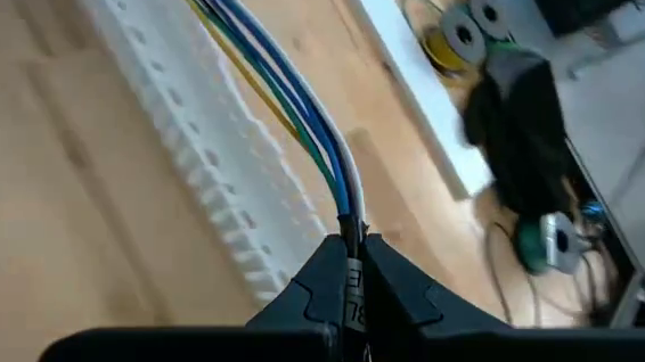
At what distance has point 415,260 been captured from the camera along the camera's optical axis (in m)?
0.327

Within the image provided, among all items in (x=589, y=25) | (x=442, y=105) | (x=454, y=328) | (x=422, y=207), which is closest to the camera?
(x=454, y=328)

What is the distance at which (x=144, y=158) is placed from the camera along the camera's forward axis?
23.8 cm

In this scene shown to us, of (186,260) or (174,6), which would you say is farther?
(174,6)

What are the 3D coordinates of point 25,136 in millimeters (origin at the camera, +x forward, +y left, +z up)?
(210, 171, 26)

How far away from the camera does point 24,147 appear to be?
0.683ft

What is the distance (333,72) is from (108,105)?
7.43 inches

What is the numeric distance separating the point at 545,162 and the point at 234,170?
0.339 metres

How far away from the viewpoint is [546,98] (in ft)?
1.385

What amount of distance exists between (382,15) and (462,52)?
9.5 cm

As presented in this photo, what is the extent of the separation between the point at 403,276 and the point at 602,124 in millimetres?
3209

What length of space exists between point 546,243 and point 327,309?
0.385m

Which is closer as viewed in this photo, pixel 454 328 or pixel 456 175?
pixel 454 328

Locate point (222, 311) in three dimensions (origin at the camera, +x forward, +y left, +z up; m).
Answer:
(0.235, 0.064, -0.084)

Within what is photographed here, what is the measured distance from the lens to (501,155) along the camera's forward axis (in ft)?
1.343

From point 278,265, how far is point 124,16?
0.208 metres

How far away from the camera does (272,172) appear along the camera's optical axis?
28.2 centimetres

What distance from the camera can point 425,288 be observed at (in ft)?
0.231

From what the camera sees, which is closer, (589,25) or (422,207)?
(422,207)

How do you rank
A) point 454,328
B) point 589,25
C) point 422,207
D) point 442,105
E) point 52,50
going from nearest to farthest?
point 454,328 < point 52,50 < point 422,207 < point 442,105 < point 589,25

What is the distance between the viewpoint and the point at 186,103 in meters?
0.264

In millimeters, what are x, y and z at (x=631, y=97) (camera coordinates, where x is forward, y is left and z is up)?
(2979, -2486, 672)

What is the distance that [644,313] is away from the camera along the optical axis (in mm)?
449
